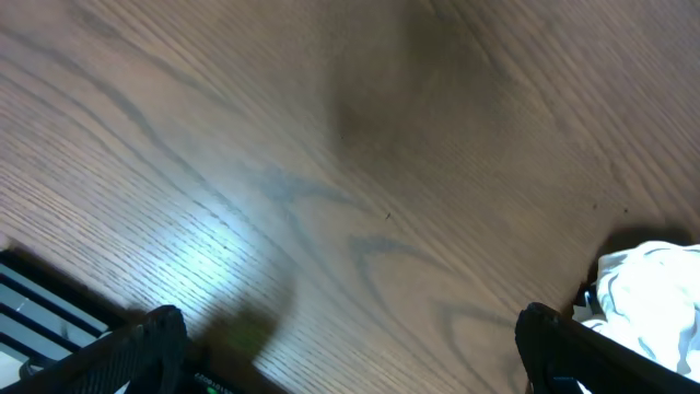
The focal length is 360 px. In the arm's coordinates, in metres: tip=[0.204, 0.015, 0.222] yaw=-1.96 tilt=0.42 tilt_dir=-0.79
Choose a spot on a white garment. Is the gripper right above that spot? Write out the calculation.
White garment: at (648, 288)
Going straight down, the gripper lands at: (307, 216)
Gap right in the image: about 0.333 m
Gap up in the image: about -0.071 m
Image right, in the arm's axes = (cos(yaw), sin(yaw)) = (cos(-1.96), sin(-1.96)) = (-0.379, -0.925)
Image up, in the arm's axes = (-sin(yaw), cos(yaw)) = (0.925, -0.379)
Move = gap right * image right + gap up * image up = 0.333 * (-0.379, -0.925) + (-0.071) * (0.925, -0.379) = (-0.192, -0.281) m
New position = tip + move = (0.204, 0.015) + (-0.192, -0.281) = (0.012, -0.266) m
Length of the move = sqrt((-0.192)^2 + (-0.281)^2) = 0.340 m
Lined up (within 0.02 m)? 0.340 >= 0.02, so no
